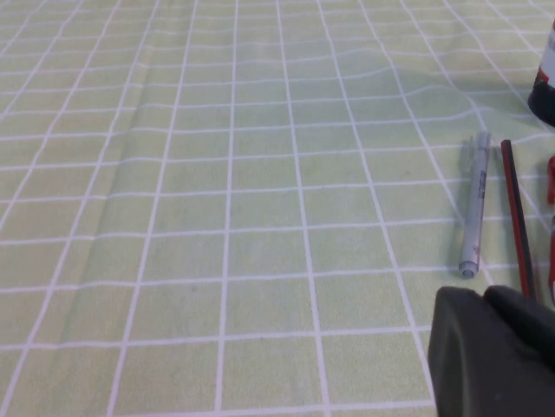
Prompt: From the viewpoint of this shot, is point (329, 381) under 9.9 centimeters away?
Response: no

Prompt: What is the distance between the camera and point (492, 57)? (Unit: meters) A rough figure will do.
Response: about 0.49 meters

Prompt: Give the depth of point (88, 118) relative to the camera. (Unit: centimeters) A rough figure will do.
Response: about 43 centimeters

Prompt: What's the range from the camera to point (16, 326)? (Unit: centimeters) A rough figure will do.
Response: about 27 centimeters

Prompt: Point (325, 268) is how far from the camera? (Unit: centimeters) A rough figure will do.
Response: about 30 centimeters

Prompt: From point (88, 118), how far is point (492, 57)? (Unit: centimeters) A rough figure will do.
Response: about 37 centimeters

